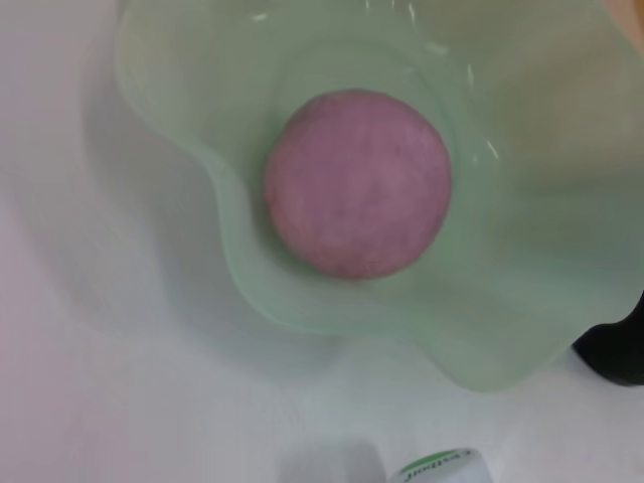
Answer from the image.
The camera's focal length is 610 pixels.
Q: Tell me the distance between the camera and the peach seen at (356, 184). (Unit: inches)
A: 7.2 in.
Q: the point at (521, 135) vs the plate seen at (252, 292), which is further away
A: The point at (521, 135).
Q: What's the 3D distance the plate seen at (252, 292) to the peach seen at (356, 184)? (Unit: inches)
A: 1.8 in.
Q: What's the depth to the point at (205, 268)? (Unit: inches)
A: 8.5 in.
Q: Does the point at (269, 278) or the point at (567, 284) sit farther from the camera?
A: The point at (567, 284).
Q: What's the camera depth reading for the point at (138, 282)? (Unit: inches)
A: 8.0 in.
